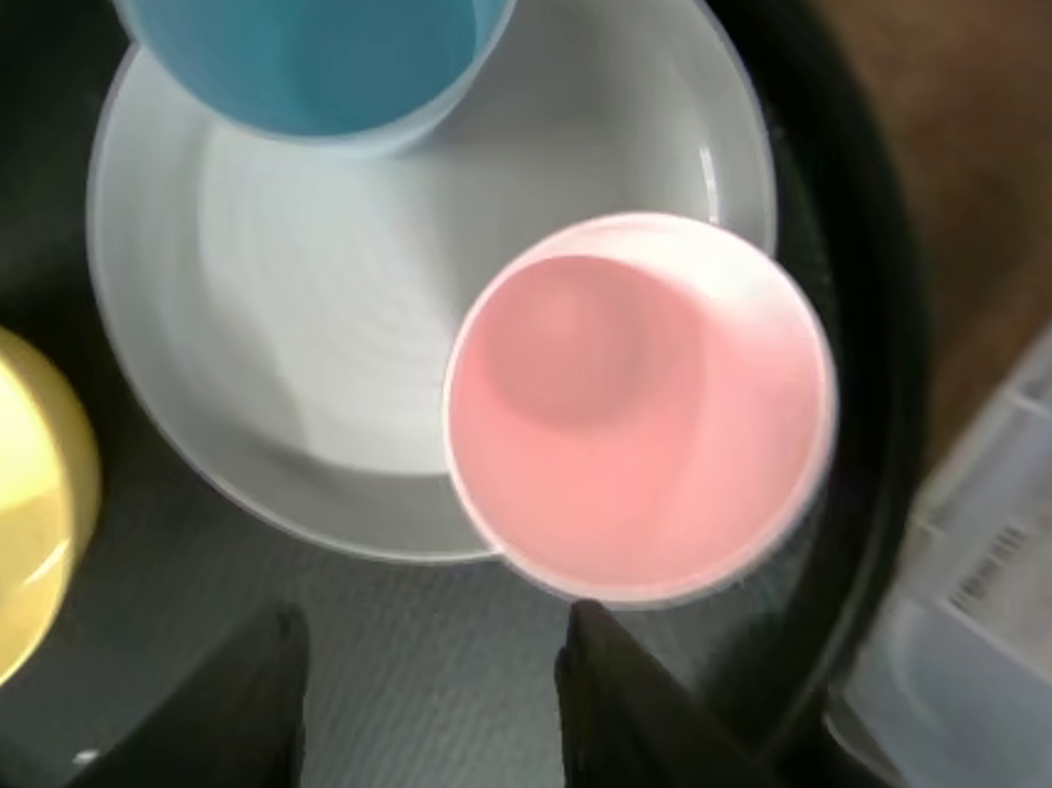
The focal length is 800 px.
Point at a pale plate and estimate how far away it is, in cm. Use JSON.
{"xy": [294, 262], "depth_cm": 24.0}
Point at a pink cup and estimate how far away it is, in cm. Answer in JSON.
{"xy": [644, 397], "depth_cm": 22.3}
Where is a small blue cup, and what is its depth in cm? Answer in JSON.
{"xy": [316, 11], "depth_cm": 22.4}
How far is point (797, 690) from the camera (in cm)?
23.9
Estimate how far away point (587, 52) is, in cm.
22.7
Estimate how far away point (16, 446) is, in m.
0.247
